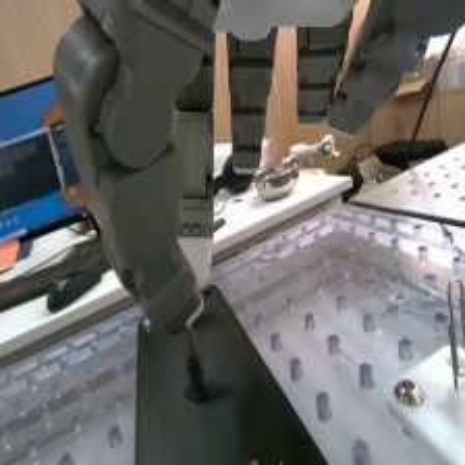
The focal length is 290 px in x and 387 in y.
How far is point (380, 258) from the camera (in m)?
0.217
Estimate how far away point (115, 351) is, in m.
0.224
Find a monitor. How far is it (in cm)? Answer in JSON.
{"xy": [40, 192], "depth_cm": 82.8}
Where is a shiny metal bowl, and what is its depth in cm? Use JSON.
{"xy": [272, 183], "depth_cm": 70.2}
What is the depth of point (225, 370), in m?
0.155
